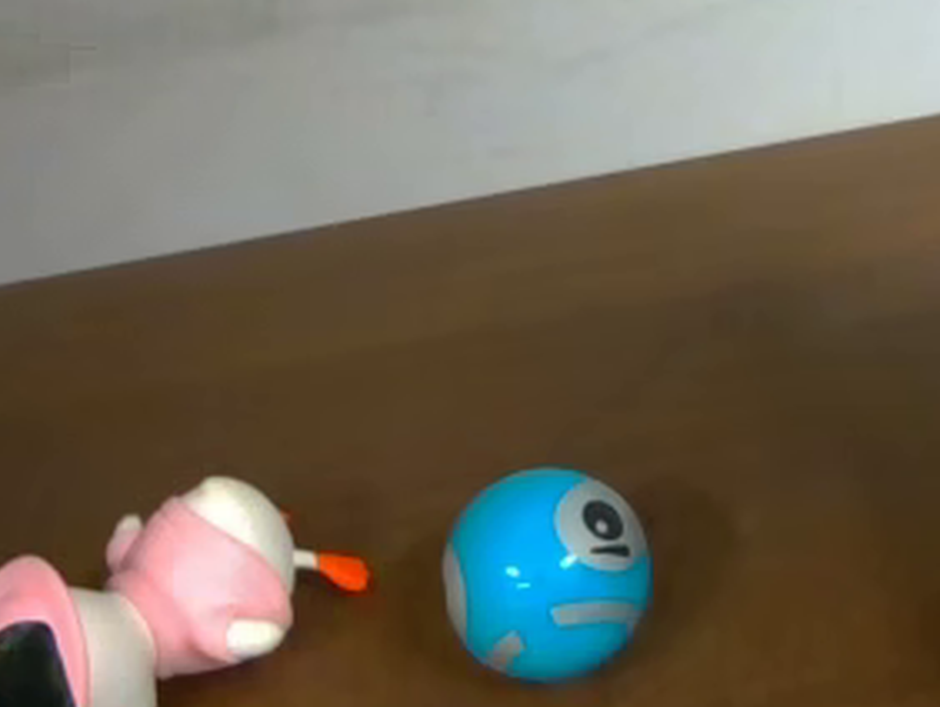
Looking at the blue ball @ x=548, y=575, how wide is it in m? No need to be exact. Digits only.

0.06

I want to know how far the blue ball @ x=548, y=575 is from the camera. Answer in m. No need to be exact. Digits only.

0.29

